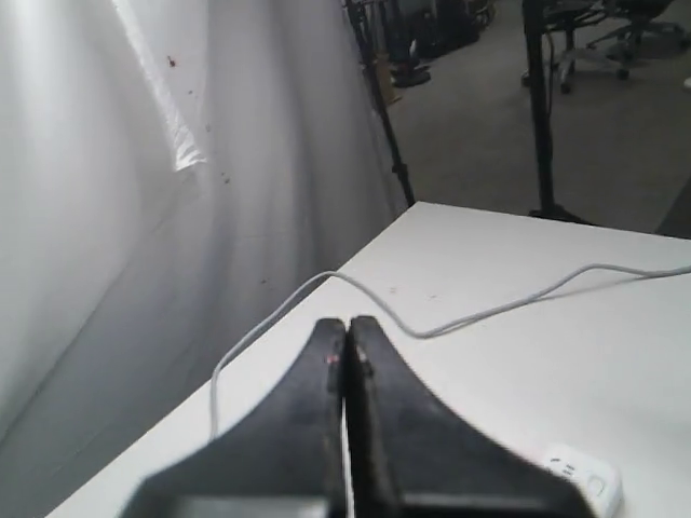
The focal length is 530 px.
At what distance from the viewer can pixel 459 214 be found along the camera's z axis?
3.217 ft

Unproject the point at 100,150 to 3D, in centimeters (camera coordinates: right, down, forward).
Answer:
(-34.3, -11.9, 75.6)

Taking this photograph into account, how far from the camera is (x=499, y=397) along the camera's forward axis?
23.99 inches

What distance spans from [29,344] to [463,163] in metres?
2.24

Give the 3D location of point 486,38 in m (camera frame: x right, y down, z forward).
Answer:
(1.104, -1.523, 4.141)

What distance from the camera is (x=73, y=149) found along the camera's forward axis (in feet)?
2.40

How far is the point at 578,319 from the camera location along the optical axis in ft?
2.24

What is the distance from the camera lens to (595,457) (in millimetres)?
522

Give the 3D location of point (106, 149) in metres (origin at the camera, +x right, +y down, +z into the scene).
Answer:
(-0.337, -0.122, 0.761)

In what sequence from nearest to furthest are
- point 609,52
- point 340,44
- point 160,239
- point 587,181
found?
point 160,239 < point 340,44 < point 587,181 < point 609,52

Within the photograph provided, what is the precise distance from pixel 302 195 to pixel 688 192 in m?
1.67

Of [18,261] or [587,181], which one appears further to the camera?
[587,181]

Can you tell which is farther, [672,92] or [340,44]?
[672,92]

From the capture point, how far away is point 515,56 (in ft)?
12.30

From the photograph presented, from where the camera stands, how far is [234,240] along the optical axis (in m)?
0.95

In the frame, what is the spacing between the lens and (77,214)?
75.7 centimetres

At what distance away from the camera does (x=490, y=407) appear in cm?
60.1

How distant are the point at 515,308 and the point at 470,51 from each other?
146.00 inches

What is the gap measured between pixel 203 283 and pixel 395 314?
36.2 cm

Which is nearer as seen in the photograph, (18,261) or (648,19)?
(18,261)

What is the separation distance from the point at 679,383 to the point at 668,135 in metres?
2.21

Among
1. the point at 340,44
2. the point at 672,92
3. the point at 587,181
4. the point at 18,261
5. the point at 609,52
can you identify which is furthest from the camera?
the point at 609,52

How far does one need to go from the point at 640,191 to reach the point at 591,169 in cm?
27.0
